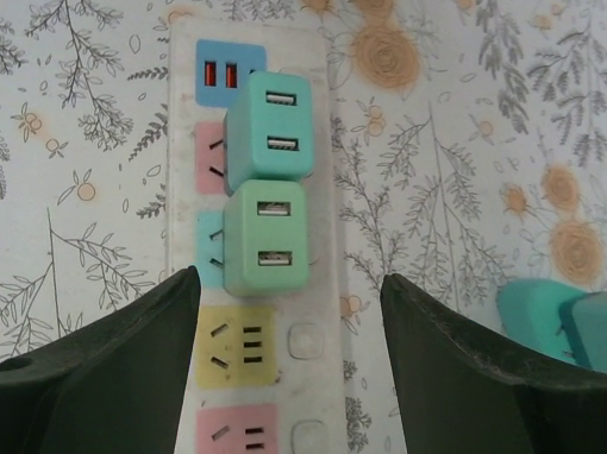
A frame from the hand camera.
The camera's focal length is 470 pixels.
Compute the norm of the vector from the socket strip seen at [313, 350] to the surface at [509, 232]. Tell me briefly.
About 6.1 inches, straight-line.
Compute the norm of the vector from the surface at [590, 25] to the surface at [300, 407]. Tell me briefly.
About 13.3 inches, straight-line.
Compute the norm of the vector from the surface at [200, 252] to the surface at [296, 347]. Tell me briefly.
About 2.3 inches, straight-line.
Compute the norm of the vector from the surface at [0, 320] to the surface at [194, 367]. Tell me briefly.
About 3.6 inches, straight-line.
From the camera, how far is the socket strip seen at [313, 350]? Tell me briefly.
Roughly 8.2 inches from the viewpoint.
